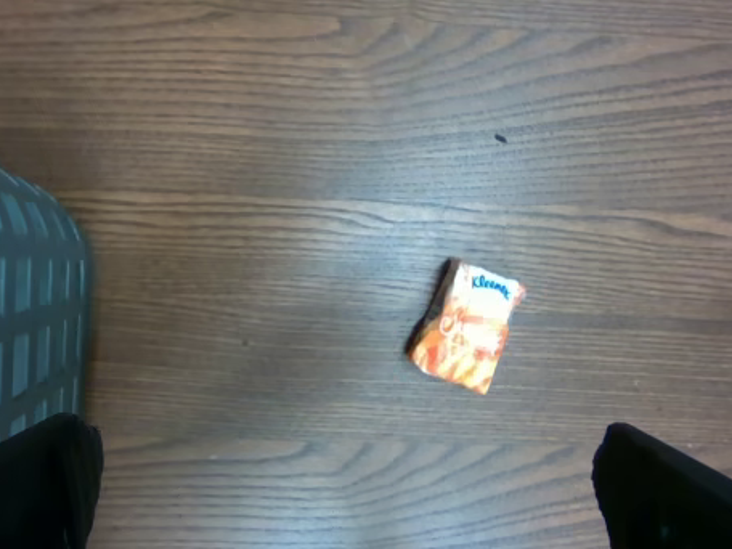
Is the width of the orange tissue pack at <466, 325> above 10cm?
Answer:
no
